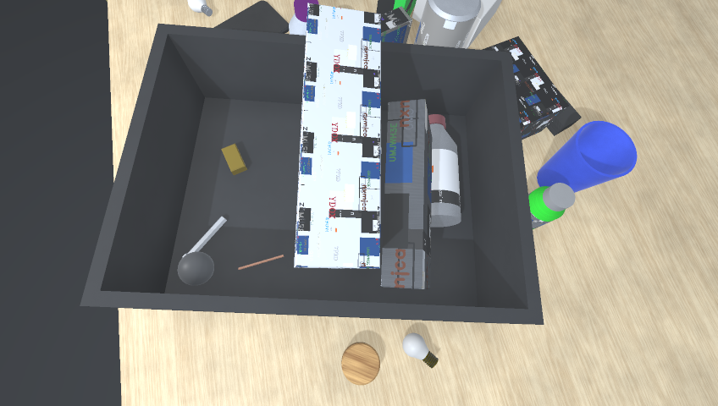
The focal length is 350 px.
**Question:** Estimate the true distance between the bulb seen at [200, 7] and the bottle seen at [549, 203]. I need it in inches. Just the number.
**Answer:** 21.8

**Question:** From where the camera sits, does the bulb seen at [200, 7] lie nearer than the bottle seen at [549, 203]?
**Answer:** No.

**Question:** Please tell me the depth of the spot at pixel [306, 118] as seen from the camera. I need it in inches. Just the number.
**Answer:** 10.3

